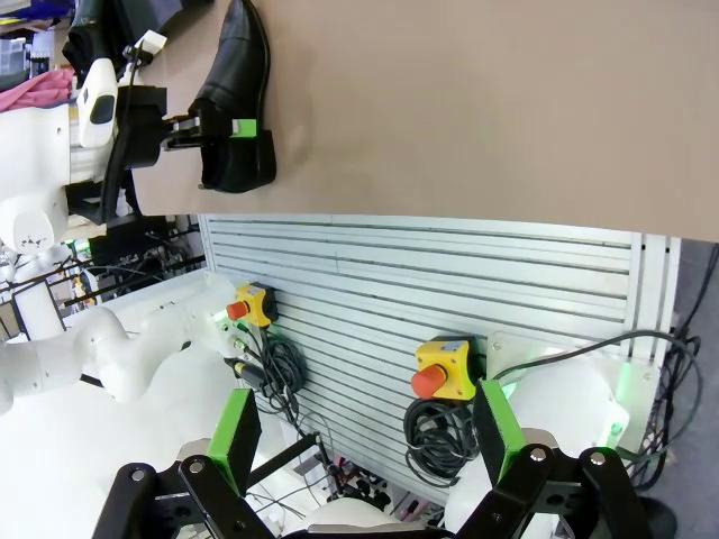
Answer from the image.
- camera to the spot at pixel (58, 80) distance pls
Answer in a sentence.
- The estimated depth of the spot at pixel (58, 80) from the camera is 149.8 centimeters.
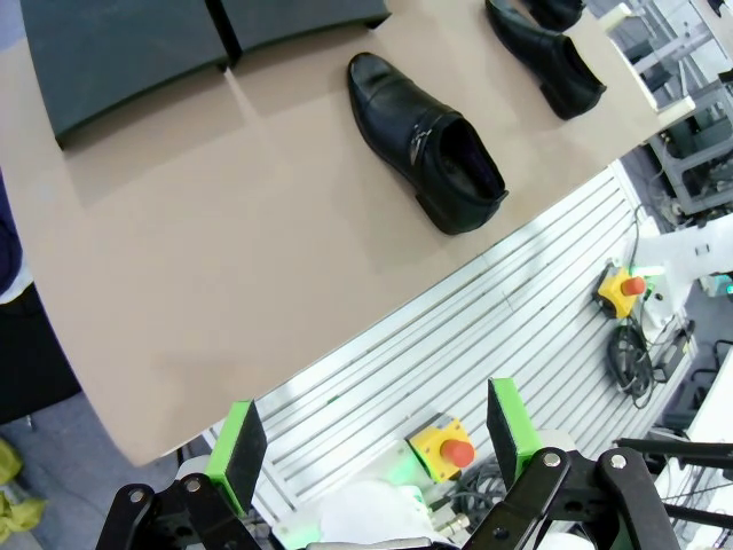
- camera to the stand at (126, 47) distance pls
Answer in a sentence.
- The estimated depth of the stand at (126, 47) from the camera is 34.6 centimeters.
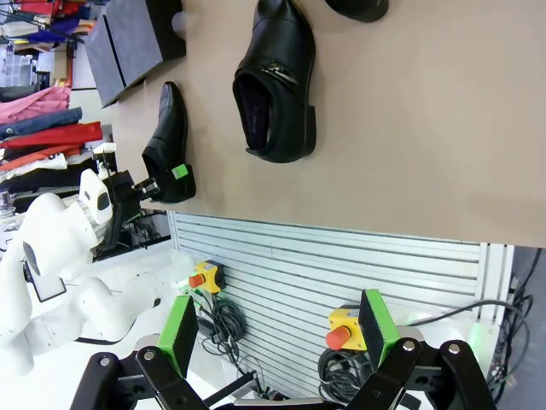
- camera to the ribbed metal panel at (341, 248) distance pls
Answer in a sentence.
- The estimated depth of the ribbed metal panel at (341, 248) from the camera is 61.4 centimeters.
